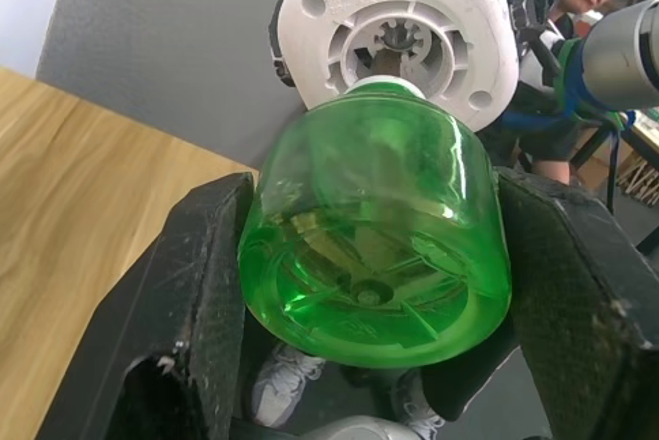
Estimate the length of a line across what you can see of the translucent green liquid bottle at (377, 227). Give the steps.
Physical size ≈ 4.1 cm
Opposite edges: (239, 249), (498, 208)
Size in pixels = √((498 − 239)² + (249 − 208)²) = 262 px
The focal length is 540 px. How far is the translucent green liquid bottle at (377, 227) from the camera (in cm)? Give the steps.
Distance = focal length × physical size / size in pixels = 540 × 4.1 / 262 = 8.5 cm
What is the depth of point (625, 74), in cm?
30.8
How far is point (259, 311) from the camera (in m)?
0.093
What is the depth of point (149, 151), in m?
0.524
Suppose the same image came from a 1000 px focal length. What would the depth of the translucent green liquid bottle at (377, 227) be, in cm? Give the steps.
Distance = focal length × physical size / size in pixels = 1000 × 4.1 / 262 = 15.6 cm
